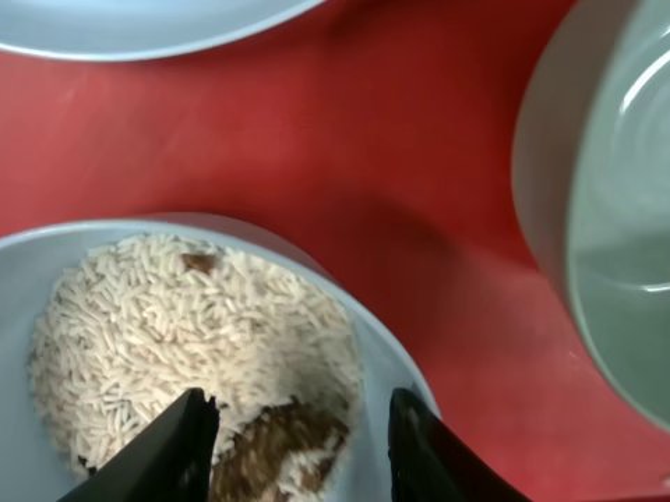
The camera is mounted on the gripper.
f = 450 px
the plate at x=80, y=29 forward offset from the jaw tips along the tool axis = 39 millimetres
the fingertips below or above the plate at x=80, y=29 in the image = Below
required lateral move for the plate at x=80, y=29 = Left
